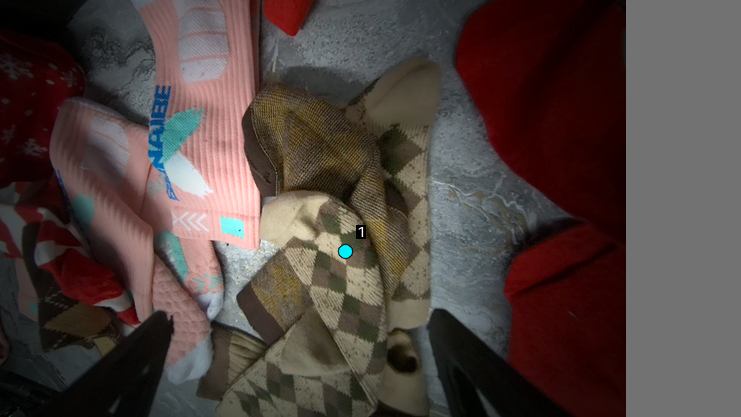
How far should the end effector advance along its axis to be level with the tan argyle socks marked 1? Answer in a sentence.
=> Along the gripper's pointing direction, the tan argyle socks marked 1 lies ahead of the fingertips by 5.9cm.
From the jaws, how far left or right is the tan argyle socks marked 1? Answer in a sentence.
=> The side-to-side move that centers the gripper on the tan argyle socks marked 1 is 2.3cm right.
